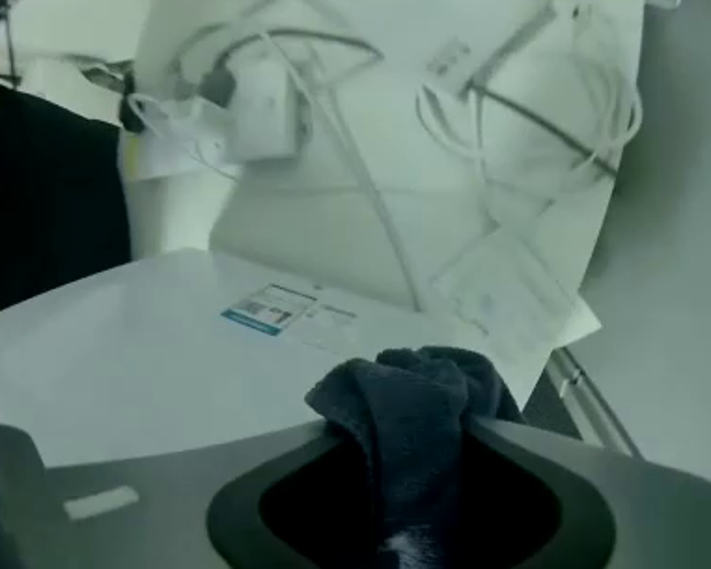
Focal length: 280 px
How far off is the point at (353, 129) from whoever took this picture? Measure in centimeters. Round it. 26
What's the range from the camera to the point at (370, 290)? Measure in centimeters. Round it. 31
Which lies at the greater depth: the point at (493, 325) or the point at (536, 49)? point at (493, 325)
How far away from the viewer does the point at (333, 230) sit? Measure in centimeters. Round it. 30
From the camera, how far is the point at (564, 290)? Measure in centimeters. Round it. 24
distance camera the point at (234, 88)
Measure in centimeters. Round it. 25
